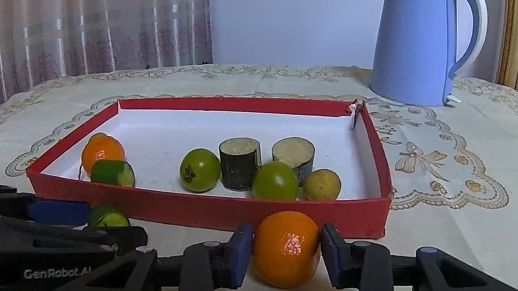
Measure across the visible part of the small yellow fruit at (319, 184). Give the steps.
Physical span: about 2.8 cm
Endpoints: (303, 184), (341, 184)
Apparent span = 341 - 303 = 38 px
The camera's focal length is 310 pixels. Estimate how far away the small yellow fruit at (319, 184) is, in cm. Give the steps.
Depth = focal length * physical span / apparent span = 310 * 2.8 / 38 = 22.8 cm
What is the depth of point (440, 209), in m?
0.230
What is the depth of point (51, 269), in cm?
8.7
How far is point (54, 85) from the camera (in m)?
0.603
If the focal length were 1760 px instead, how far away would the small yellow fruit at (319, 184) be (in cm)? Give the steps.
Depth = focal length * physical span / apparent span = 1760 * 2.8 / 38 = 129.7 cm
